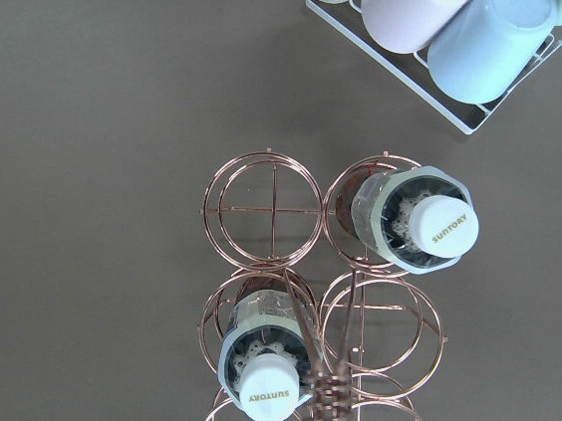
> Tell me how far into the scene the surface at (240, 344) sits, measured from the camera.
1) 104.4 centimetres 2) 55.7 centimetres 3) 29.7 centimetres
3
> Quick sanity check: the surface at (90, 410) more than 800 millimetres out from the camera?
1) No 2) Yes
1
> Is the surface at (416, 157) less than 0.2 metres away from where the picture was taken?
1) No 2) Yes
1
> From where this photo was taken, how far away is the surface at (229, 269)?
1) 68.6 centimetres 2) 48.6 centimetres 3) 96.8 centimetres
2
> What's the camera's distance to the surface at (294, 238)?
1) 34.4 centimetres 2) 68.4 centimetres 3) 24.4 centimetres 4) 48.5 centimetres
4
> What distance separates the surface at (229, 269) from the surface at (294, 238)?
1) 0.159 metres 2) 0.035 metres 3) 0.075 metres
3
